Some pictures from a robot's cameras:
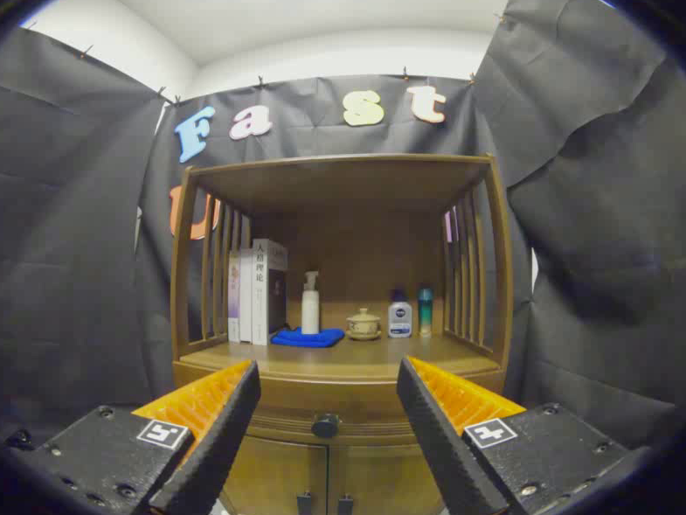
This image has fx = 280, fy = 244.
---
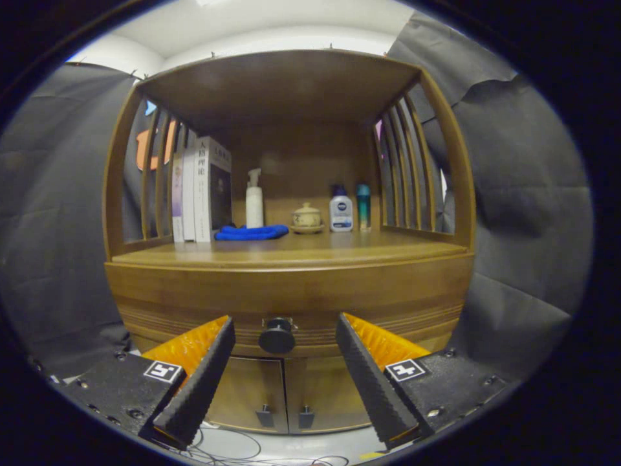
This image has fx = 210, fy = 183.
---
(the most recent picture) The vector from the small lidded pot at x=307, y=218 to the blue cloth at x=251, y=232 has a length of 14 cm.
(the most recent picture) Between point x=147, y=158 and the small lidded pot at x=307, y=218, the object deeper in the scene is the small lidded pot at x=307, y=218.
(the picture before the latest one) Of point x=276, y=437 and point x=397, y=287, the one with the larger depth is point x=397, y=287.
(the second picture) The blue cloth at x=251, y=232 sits 42 cm from the camera.
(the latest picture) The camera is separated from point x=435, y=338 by 22 cm.
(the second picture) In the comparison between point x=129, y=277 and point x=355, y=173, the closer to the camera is point x=129, y=277.
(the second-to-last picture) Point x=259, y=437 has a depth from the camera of 34 cm.
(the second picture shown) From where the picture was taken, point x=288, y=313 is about 20 cm away.
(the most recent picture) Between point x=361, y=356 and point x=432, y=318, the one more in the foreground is point x=361, y=356.
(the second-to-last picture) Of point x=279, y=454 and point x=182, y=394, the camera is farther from point x=279, y=454.
